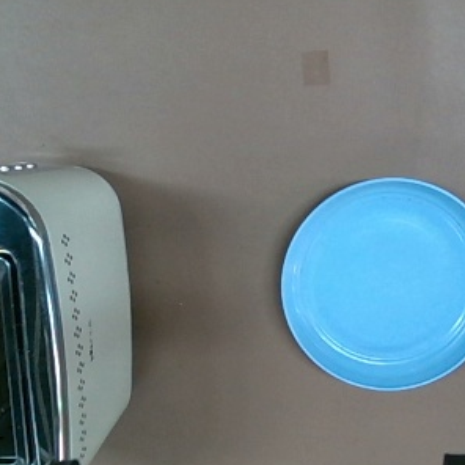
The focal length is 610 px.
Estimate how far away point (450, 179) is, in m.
0.557
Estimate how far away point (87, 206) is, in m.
0.467
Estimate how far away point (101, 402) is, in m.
0.475
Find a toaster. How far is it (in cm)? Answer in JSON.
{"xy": [14, 245], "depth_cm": 38.0}
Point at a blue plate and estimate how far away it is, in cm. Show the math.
Pixel: (391, 261)
Endpoints: (391, 178), (391, 390)
Size in the image = 390 − 178 = 212 px
Physical size ≈ 19.8 cm
Depth = focal length × physical size ÷ size in the image = 610 × 19.8 ÷ 212 = 57.0 cm
